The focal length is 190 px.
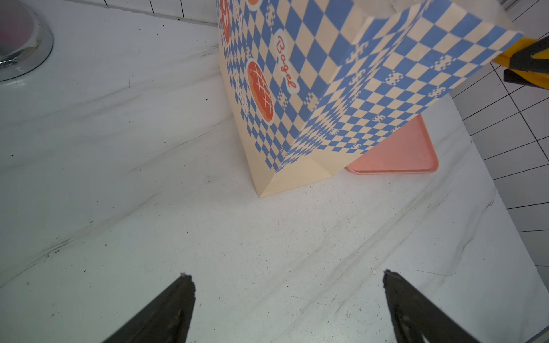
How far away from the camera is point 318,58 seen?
0.349ft

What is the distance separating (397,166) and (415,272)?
7.99 inches

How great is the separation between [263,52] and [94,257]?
0.297 m

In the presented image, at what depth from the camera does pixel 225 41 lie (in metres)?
0.252

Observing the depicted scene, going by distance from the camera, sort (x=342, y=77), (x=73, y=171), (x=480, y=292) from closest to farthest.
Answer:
(x=342, y=77)
(x=73, y=171)
(x=480, y=292)

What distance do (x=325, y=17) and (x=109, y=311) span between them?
0.342m

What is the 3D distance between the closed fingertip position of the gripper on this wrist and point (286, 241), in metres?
0.223

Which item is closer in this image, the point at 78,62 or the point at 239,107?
the point at 239,107

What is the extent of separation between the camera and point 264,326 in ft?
0.872

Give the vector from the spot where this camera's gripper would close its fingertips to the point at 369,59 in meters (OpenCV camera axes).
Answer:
(0.046, -0.107, 0.007)

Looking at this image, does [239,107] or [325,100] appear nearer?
[325,100]

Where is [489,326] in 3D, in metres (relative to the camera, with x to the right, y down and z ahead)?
(0.409, 0.287, 0.378)

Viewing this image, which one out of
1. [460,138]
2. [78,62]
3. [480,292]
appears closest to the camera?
[78,62]

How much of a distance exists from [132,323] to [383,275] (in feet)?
1.249

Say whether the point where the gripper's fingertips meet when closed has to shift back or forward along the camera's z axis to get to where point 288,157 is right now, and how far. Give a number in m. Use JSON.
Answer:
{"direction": "forward", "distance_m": 0.099}

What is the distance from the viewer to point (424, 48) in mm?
114

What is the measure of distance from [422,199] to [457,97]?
407 mm

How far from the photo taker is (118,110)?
29.5 cm

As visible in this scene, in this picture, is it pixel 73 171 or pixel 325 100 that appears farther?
pixel 73 171

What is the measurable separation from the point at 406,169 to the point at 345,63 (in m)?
0.429

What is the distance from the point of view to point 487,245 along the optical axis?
44.8 cm

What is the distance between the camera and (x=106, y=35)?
1.079 feet

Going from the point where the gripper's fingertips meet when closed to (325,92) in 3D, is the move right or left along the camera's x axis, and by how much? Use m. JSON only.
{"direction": "right", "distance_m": 0.025}

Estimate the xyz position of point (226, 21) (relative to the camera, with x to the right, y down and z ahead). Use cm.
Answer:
(-6.6, -16.4, 22.2)

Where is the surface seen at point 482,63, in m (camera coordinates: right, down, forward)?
(0.141, -0.072, 0.135)

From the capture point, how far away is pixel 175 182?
0.945 ft

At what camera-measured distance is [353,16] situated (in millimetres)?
82
